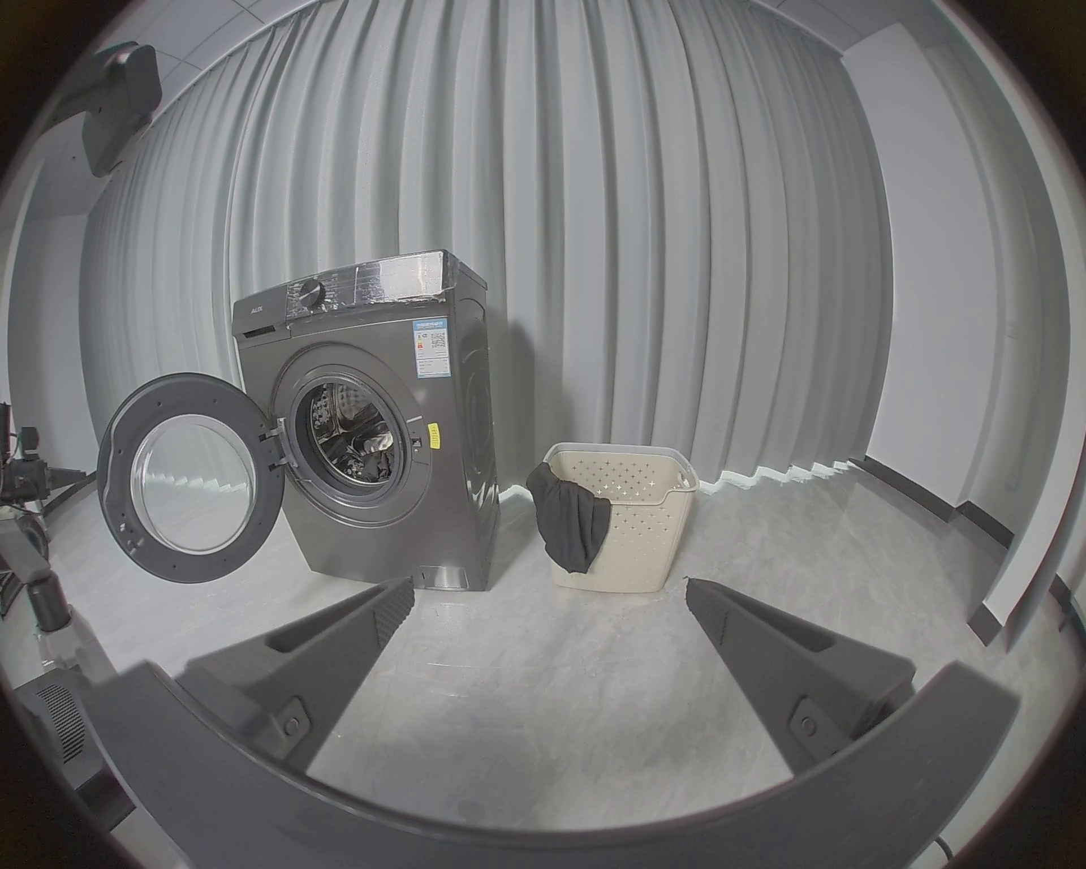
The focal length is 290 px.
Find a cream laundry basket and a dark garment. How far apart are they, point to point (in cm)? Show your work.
Cream laundry basket: at (650, 484), depth ≈ 88.0 cm
Dark garment: at (570, 517), depth ≈ 63.5 cm
Difference across the image ≈ 27.5 cm
Depth difference = 88.0 - 63.5 = 24.5 cm
Distance = √(difference across the image² + depth difference²) = √(27.5² + 24.5²) = 36.8 cm
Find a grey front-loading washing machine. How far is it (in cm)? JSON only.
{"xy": [367, 424], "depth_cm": 89.7}
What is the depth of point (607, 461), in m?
0.891
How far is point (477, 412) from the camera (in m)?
0.730
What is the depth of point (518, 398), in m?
1.144
